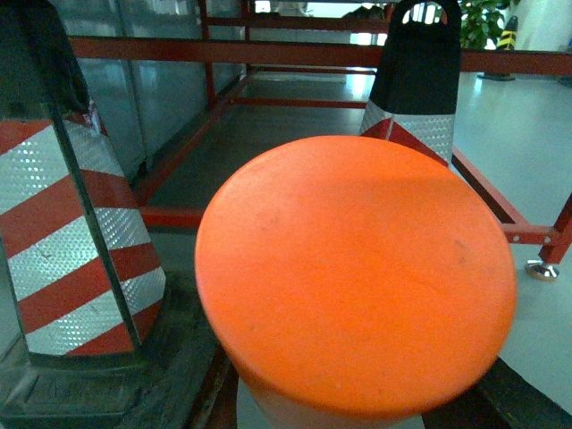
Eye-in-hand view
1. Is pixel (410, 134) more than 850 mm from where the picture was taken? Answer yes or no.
No
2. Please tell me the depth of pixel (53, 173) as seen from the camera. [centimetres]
48.3 cm, roughly.
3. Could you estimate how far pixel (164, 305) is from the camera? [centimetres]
It's roughly 77.2 cm from the lens.
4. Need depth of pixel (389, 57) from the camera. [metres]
Around 0.512 m.
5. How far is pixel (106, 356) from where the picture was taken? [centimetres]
Depth: 62.5 cm.
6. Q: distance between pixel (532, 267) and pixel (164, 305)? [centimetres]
About 99.0 cm, straight-line.
